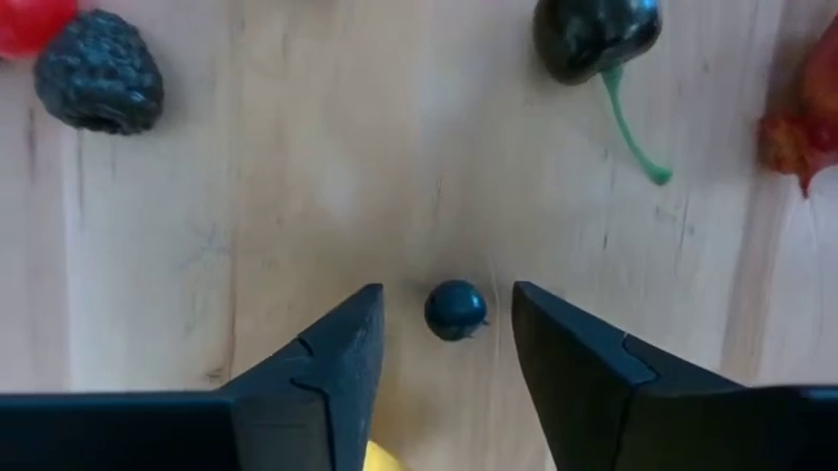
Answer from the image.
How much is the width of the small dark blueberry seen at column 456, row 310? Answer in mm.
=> Roughly 16 millimeters.
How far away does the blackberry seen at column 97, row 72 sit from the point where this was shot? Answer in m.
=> Roughly 0.089 meters.
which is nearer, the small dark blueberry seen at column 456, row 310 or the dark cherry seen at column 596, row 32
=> The dark cherry.
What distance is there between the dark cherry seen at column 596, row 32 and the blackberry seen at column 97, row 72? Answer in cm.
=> Roughly 10.4 centimeters.
